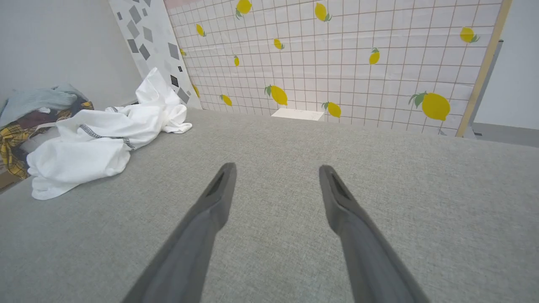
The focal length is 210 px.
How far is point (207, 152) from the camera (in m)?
0.307
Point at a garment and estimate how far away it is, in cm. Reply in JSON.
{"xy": [97, 139], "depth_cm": 30.6}
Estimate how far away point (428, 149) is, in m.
0.248
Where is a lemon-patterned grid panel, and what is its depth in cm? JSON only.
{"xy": [337, 59], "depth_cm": 73.2}
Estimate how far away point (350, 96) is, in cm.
77.9
